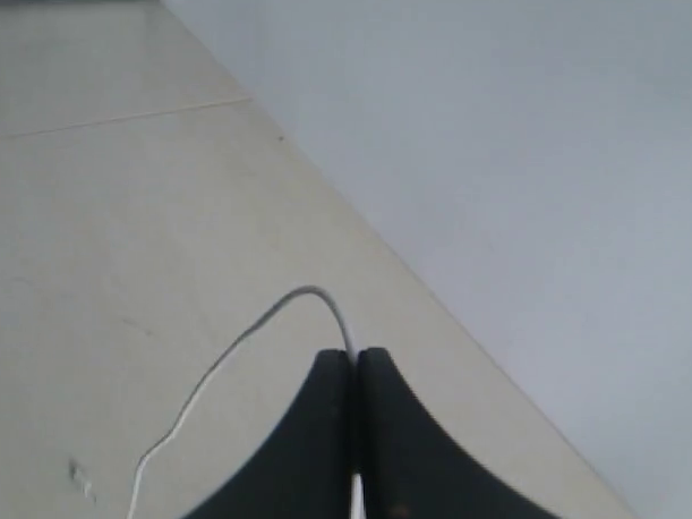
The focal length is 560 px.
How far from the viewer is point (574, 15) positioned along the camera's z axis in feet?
1.553

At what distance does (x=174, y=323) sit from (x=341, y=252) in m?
0.243

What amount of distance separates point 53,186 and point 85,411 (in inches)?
12.95

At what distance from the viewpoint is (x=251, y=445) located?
1.830ft

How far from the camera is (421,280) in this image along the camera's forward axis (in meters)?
0.752

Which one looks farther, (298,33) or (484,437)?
(298,33)

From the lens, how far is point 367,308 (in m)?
0.708

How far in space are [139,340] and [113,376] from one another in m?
0.048

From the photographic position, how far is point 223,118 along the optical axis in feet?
2.975

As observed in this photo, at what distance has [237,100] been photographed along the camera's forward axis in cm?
95.1

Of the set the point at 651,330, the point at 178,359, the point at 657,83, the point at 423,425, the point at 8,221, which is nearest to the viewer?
the point at 423,425

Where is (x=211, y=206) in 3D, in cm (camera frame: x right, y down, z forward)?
(-18.5, -7.2, 76.4)

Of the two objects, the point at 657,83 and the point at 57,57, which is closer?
the point at 657,83

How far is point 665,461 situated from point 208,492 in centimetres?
42.7

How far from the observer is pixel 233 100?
948mm

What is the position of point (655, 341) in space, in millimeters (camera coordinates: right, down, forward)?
(275, 73, 507)

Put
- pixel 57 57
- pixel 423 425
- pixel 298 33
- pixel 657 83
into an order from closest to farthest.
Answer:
pixel 423 425 < pixel 657 83 < pixel 298 33 < pixel 57 57

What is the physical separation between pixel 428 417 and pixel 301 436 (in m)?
0.020

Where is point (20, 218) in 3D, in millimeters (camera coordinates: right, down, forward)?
(-393, -50, 679)

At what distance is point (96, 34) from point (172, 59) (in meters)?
0.144

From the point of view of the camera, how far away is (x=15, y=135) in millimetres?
773

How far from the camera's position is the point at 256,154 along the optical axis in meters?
0.864

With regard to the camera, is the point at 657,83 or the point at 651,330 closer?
the point at 657,83
